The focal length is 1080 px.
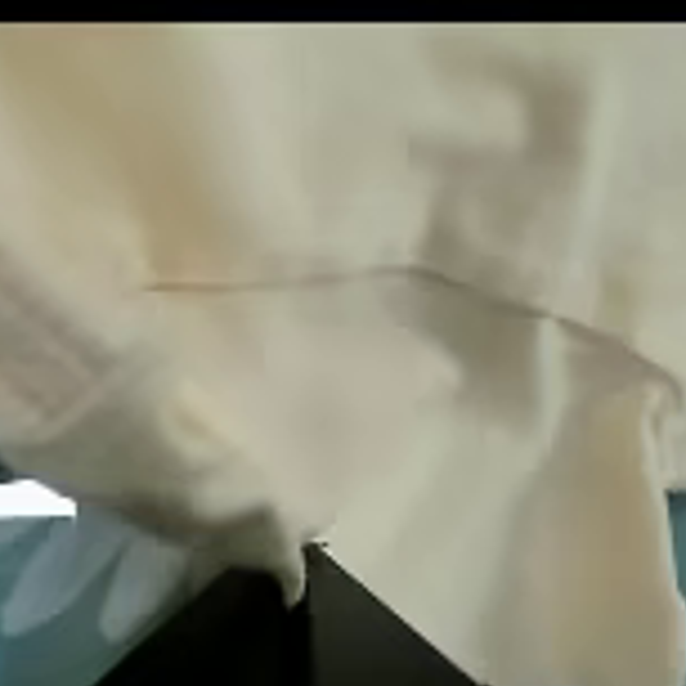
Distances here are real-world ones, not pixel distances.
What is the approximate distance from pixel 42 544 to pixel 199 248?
52 mm

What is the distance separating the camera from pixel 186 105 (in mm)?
139

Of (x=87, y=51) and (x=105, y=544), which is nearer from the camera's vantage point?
(x=87, y=51)

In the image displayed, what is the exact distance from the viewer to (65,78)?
129 millimetres

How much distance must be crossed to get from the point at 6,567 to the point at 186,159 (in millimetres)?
67

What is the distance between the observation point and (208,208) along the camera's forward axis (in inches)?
5.84

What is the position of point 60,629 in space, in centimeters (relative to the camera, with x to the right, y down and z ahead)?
(-4.6, 4.7, 17.3)

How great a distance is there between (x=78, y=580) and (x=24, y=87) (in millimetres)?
81

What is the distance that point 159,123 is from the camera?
13.8 cm

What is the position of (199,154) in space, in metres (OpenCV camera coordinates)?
(-0.019, -0.025, 0.143)

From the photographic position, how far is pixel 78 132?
13.3 cm

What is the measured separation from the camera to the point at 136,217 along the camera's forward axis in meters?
0.14

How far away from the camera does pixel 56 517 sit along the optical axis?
159mm

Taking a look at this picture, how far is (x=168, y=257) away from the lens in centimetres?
15.0

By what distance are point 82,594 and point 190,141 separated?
7.7 centimetres

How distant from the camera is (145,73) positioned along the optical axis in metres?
0.13

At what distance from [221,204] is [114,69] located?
0.082ft

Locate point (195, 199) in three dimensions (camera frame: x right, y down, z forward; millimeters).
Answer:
(-20, -19, 147)
